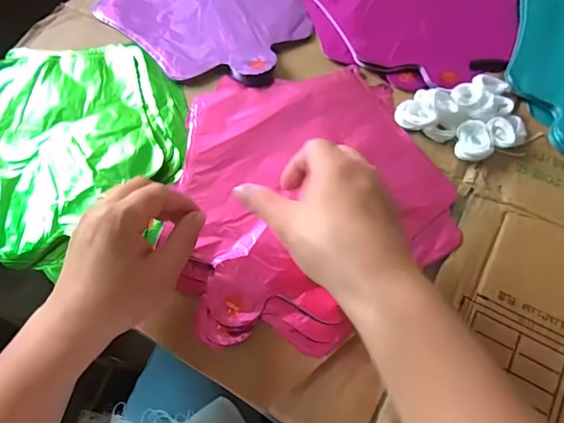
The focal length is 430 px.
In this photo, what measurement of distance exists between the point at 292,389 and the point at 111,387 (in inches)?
21.35

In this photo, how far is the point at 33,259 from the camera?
0.34 m

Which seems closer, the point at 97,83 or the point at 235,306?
the point at 235,306

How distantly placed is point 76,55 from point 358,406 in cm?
42.4

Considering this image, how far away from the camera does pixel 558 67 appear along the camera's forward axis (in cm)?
45.6

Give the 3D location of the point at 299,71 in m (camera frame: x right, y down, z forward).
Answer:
(0.015, -0.144, 0.441)

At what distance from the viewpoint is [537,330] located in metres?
0.34

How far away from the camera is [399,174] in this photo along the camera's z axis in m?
0.39

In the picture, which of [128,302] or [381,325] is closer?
[381,325]

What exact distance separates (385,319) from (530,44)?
38.5 centimetres

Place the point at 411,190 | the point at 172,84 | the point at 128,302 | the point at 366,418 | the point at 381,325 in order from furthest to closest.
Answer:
the point at 172,84 > the point at 411,190 > the point at 366,418 > the point at 128,302 > the point at 381,325

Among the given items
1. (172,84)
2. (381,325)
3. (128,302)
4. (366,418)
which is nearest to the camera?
(381,325)

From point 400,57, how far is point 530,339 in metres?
0.28

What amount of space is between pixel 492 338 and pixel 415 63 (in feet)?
0.86

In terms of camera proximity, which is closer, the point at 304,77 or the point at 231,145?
the point at 231,145

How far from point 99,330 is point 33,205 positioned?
0.17 meters

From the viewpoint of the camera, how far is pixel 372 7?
0.48 m

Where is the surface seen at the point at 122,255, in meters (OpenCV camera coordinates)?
(-0.100, 0.027, 0.254)

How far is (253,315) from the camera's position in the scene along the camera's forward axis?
328 millimetres

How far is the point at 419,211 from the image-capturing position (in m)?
0.38

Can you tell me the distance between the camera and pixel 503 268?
363 mm

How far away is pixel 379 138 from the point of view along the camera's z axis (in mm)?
404

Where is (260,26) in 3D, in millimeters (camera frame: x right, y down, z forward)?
(-26, -199, 457)
